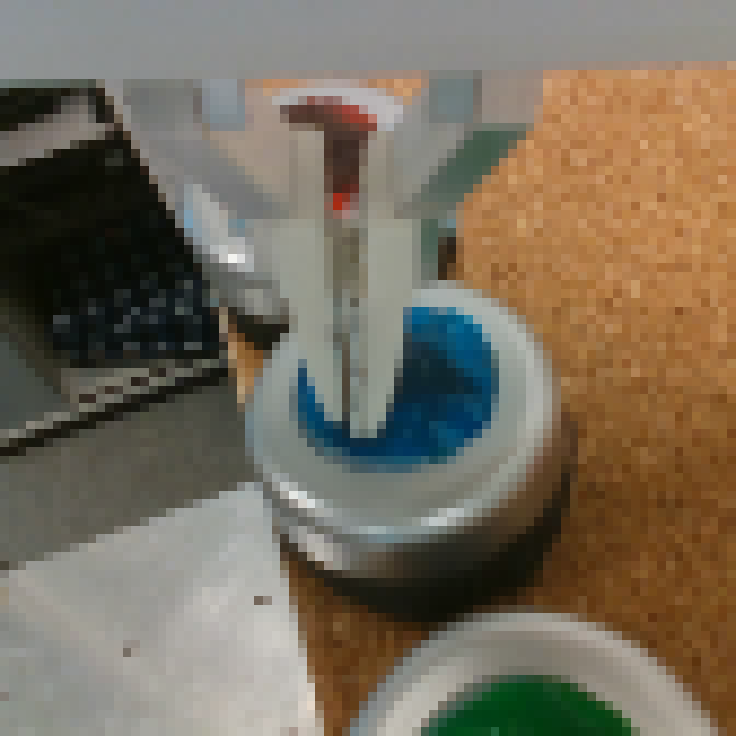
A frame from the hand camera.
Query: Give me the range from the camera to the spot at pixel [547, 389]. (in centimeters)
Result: 18.2 cm
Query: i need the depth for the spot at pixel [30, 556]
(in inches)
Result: 68.9 in
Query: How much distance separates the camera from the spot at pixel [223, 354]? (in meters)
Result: 1.896 m
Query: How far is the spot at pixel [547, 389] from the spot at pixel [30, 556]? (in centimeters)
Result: 174.7 cm
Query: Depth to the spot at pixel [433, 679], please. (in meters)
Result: 0.156 m
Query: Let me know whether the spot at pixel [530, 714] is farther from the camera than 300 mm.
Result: no
